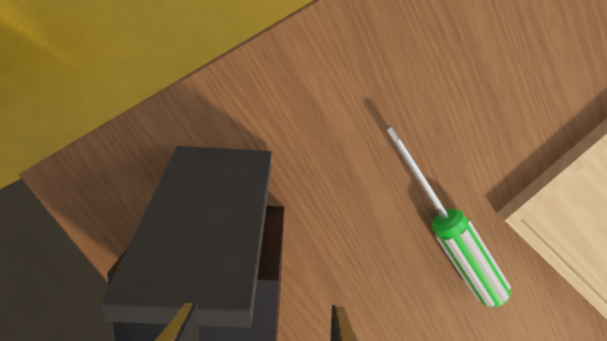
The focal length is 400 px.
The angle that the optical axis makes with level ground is 71 degrees.
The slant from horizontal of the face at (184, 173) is 72 degrees.
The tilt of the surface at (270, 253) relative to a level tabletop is 90 degrees.
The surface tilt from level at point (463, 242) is 7 degrees.
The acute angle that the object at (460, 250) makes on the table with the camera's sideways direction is 55 degrees.
